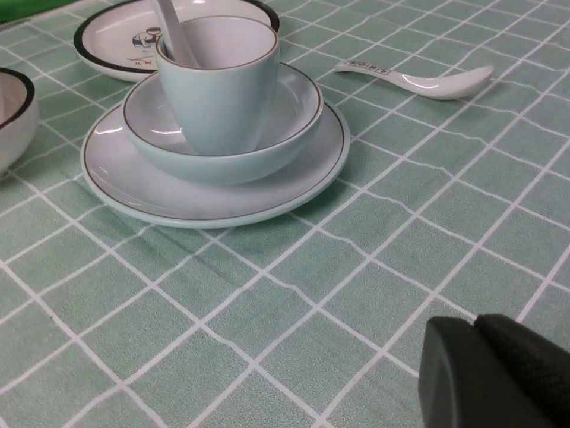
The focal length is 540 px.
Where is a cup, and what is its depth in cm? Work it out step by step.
Pixel: (219, 94)
Endpoints: (162, 85), (275, 85)
Size in the image = 275 - 162 = 113 px
True size: about 6.7 cm
Distance = focal length * true size / size in the image = 540 * 6.7 / 113 = 32.0 cm
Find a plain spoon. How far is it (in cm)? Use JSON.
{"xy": [453, 87], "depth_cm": 41.1}
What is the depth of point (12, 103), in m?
0.356
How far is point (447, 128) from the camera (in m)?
0.398
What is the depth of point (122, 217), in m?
0.337
